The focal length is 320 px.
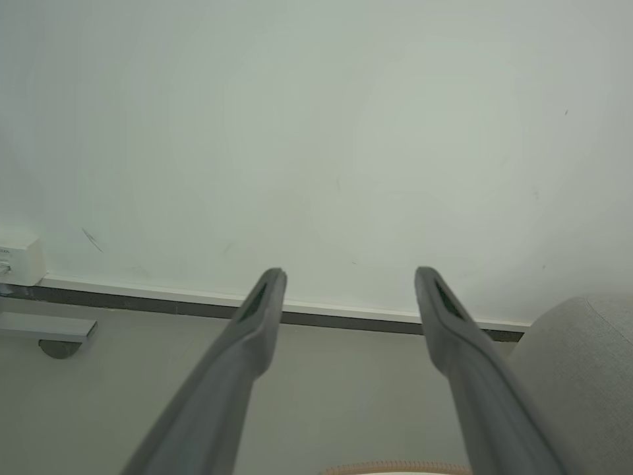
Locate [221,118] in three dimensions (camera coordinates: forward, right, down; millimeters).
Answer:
(577, -163, -206)

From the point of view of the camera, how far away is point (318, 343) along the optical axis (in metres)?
0.764

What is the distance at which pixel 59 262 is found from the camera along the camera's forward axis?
2.292 feet

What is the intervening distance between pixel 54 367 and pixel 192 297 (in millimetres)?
270

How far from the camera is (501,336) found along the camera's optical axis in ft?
2.743

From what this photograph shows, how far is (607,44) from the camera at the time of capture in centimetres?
52.7

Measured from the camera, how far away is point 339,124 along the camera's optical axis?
1.924 ft

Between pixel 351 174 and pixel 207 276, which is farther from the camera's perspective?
pixel 207 276

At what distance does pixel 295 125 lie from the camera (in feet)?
1.923

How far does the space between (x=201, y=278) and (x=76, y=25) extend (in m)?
0.481

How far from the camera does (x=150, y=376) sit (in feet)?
2.041

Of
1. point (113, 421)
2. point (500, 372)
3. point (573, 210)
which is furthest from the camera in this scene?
point (573, 210)

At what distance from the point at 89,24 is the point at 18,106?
19.0cm

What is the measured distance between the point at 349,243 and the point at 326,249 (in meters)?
0.054

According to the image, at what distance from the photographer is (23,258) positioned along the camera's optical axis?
0.641 meters

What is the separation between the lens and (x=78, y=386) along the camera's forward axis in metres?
0.579

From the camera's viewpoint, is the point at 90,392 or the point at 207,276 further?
the point at 207,276

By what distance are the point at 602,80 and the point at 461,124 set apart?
0.910 ft

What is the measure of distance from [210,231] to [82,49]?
1.159 feet

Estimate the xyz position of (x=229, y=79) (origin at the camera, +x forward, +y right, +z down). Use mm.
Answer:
(549, -142, -260)

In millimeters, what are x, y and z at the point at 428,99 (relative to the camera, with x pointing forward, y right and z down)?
(570, 201, -248)

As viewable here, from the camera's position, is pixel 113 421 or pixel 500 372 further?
pixel 113 421

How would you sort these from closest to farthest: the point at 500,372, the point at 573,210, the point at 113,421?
1. the point at 500,372
2. the point at 113,421
3. the point at 573,210
